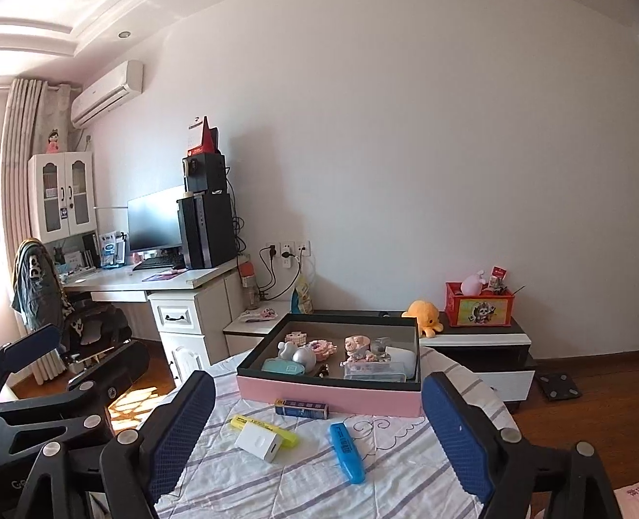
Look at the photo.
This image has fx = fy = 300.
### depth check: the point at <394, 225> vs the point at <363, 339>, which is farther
The point at <394, 225>

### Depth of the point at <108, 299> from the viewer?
1.38 meters

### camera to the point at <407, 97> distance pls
1.37 meters

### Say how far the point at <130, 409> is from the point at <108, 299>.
0.66 meters

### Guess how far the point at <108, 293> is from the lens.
1.36 meters

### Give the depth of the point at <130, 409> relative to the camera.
1.35 meters

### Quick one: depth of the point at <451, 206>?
1.43 meters

